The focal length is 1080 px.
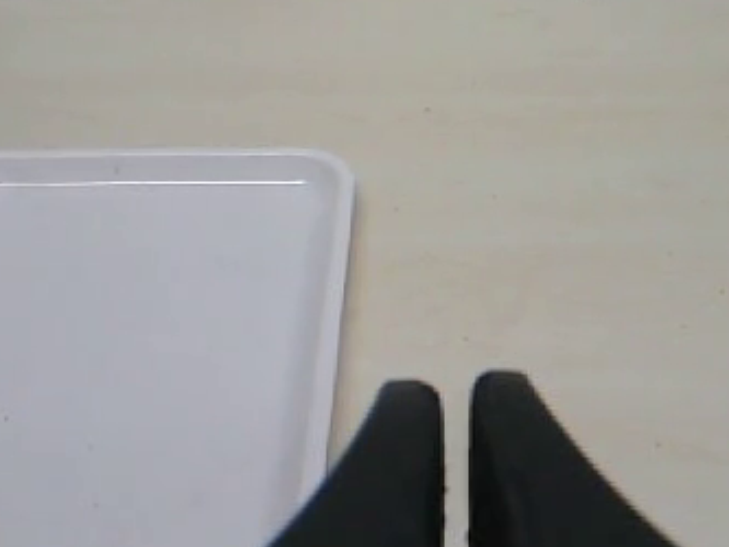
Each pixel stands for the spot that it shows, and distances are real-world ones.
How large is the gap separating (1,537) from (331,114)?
0.276 m

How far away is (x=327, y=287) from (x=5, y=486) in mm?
136

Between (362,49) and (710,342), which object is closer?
(710,342)

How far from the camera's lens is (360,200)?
1.617 feet

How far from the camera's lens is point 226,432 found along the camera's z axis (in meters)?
0.385

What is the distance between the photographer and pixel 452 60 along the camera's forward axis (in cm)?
59.8

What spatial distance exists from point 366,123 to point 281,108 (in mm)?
48

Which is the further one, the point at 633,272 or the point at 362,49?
the point at 362,49

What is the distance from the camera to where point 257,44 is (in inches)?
24.47

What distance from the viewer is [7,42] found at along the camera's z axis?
24.82 inches

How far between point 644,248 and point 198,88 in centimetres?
25.9

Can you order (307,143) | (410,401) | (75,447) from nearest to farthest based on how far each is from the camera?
(410,401), (75,447), (307,143)

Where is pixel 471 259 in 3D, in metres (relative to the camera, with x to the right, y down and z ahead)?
(0.045, -0.006, 0.455)

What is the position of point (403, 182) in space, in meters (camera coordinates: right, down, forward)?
(0.018, -0.043, 0.503)

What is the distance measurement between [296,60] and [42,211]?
0.583 feet

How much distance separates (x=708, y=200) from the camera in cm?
48.3

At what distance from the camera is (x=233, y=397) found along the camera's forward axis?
398 mm

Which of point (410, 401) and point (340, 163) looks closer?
point (410, 401)

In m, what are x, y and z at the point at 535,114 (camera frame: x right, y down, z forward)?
(0.088, -0.082, 0.548)

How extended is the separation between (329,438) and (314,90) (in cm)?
25.2

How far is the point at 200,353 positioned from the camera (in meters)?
0.416

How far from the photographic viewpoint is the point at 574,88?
22.40 inches

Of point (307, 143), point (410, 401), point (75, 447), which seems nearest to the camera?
point (410, 401)
